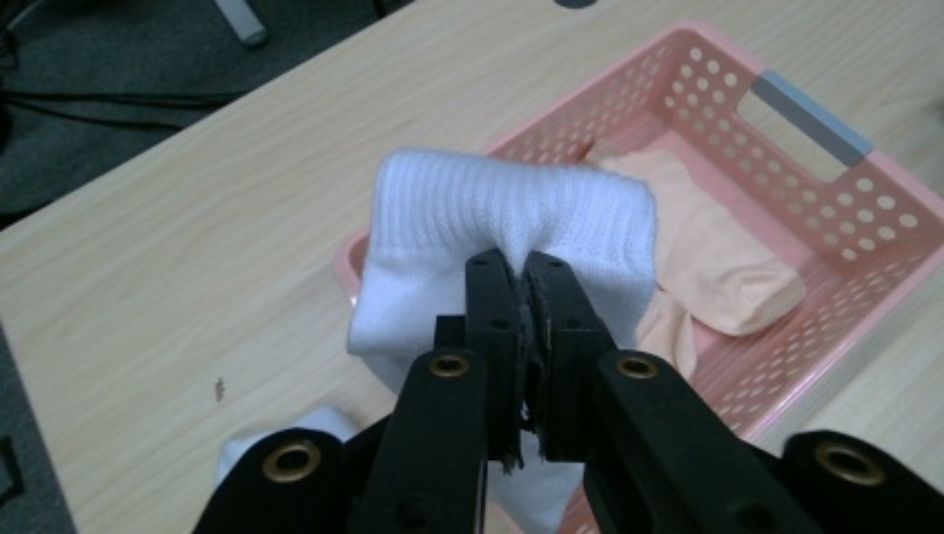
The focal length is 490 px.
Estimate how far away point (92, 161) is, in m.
1.187
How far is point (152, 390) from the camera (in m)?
0.331
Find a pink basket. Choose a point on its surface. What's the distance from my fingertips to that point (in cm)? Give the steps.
Where the fingertips would meet: at (513, 299), depth ≈ 11.4 cm
Pink basket: at (851, 228), depth ≈ 31.2 cm
Forward = object depth − fingertip depth = 31.2 − 11.4 = 19.8 cm
Right of the fingertips ≈ 23.8 cm
Down from the fingertips ≈ -3.3 cm
Straight-line distance = √(forward² + right² + down²) = √(19.8² + 23.8² + (-3.3)²) = 31.1 cm
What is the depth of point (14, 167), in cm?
118.7
